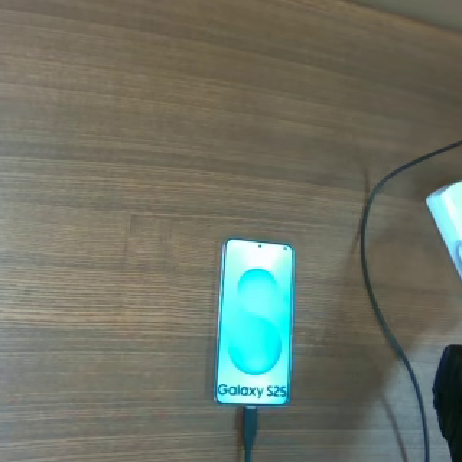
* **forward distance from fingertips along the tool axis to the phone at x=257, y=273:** 11 inches
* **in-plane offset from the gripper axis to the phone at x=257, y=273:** right: 2 inches, then down: 7 inches
